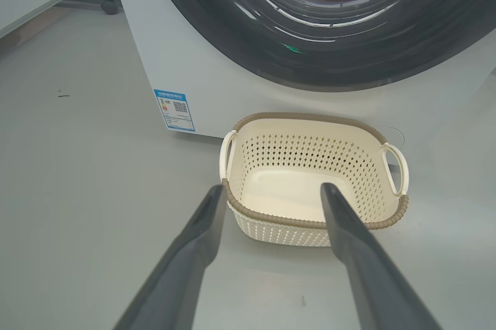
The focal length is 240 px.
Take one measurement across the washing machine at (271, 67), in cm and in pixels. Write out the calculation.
True size ≈ 53.7 cm
Edge pixels: (144, 67), (493, 67)
Apparent size = 493 - 144 = 349 px
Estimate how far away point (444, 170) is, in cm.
63.0
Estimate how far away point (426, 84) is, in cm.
35.9
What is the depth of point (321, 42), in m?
0.334
